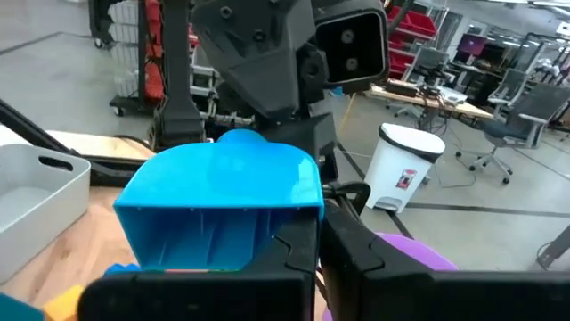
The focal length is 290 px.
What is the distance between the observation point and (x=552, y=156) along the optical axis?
447.2cm

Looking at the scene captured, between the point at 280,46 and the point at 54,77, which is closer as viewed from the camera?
the point at 280,46

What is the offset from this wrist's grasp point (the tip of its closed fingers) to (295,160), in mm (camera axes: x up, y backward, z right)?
(20, -4, -7)

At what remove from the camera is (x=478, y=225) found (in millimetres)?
2401

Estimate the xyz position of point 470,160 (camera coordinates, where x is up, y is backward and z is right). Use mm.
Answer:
(34, -3647, 2362)

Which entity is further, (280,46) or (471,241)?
(471,241)

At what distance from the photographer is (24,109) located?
7.040 feet

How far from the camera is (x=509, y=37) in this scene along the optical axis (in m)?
4.551

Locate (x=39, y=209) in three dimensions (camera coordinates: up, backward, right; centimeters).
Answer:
(-5.9, -35.8, -31.1)

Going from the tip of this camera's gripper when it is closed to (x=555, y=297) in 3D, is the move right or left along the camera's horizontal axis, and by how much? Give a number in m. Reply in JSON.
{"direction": "right", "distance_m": 0.021}

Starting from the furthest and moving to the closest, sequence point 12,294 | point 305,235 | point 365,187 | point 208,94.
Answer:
point 208,94 > point 365,187 > point 12,294 > point 305,235

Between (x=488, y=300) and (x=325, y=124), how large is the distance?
16.0 cm

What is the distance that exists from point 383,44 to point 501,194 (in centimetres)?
363.8

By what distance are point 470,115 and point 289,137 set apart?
292.7cm

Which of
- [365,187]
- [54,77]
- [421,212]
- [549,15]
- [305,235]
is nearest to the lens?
[305,235]

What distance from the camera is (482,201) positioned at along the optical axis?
2.779 m

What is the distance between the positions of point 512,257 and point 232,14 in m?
2.731

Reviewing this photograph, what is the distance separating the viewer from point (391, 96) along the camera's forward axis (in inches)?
89.30

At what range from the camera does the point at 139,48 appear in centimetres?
230.4

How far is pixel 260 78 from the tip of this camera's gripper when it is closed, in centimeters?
5.9

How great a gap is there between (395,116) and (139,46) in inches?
148.11

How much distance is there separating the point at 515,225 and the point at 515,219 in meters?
0.107

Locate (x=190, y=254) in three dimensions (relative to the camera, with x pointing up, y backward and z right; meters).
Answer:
(-0.036, -0.111, -0.037)

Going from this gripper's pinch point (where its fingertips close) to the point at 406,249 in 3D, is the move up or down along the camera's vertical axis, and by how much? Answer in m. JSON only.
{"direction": "down", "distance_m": 0.098}

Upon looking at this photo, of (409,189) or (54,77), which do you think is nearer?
(409,189)

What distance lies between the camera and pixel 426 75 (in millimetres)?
3024

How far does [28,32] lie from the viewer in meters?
3.441
